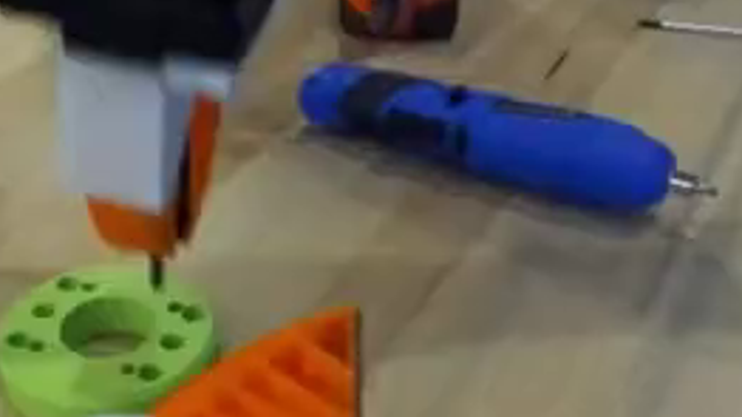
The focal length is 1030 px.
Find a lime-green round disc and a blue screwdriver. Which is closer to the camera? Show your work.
Lime-green round disc: pixel (106, 341), depth ≈ 43.4 cm
Blue screwdriver: pixel (550, 151), depth ≈ 51.7 cm
Compare the depths: 43.4 < 51.7
Closer: lime-green round disc
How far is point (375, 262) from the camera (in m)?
0.49
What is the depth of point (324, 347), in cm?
17.6
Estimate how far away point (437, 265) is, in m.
0.49
